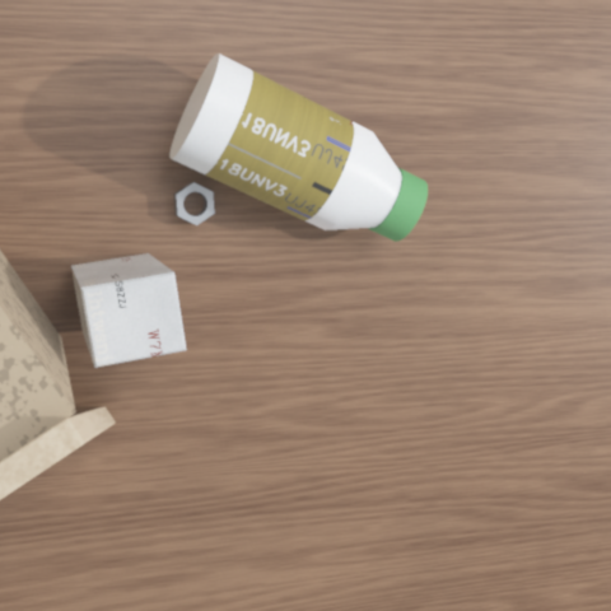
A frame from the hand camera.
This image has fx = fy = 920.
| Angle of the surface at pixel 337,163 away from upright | 86 deg |
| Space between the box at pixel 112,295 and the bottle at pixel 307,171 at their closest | 4 cm |
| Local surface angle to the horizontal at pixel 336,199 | 29 deg |
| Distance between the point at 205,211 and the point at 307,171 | 5 cm |
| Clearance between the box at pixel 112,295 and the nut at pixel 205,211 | 2 cm |
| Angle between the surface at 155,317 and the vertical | 90 deg |
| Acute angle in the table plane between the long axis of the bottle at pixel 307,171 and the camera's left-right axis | 25 deg |
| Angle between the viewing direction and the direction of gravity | 19 deg |
